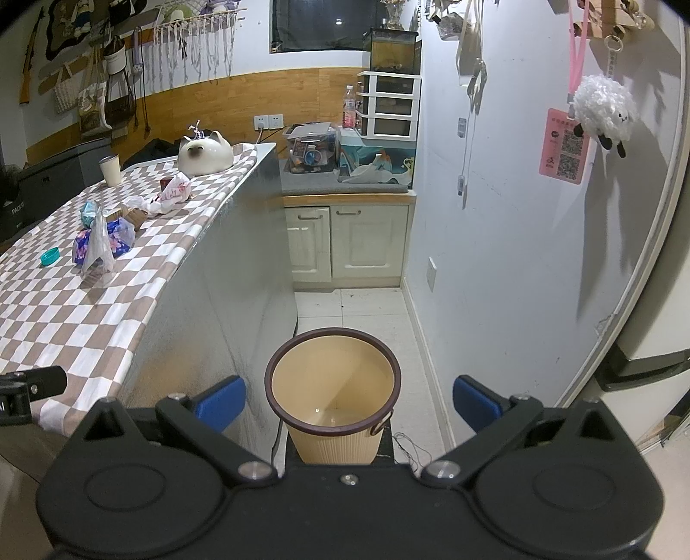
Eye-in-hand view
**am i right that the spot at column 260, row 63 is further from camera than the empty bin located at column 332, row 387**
yep

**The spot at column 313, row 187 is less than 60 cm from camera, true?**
nope

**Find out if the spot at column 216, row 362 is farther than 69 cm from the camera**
nope

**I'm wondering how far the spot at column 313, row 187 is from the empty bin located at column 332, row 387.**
The distance is about 90.4 cm.

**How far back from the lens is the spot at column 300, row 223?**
It's 137.1 cm away.

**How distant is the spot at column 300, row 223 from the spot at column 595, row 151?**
The distance is about 120.4 cm.

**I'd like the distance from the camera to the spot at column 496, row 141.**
Maybe 60.7 cm.

